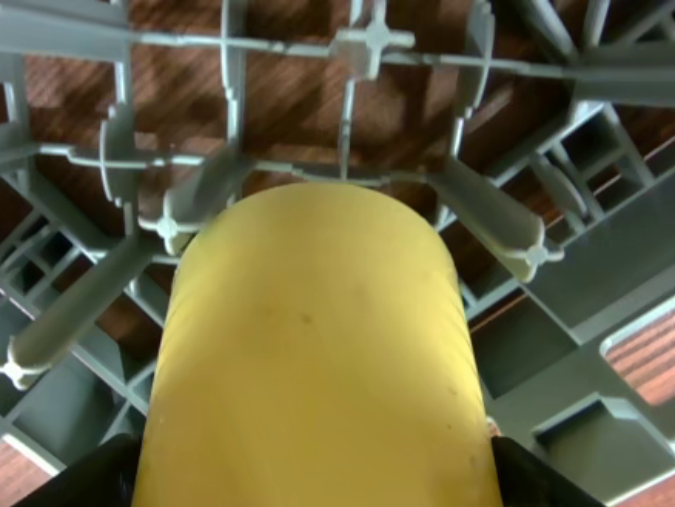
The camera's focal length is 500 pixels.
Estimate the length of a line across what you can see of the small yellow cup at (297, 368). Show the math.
Real size ≈ 5.9 cm
Opposite edges: (159, 368), (475, 368)
Apparent size = 475 - 159 = 316 px
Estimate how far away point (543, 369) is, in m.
0.150
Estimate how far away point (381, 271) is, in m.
0.094
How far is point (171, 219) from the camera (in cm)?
9.8
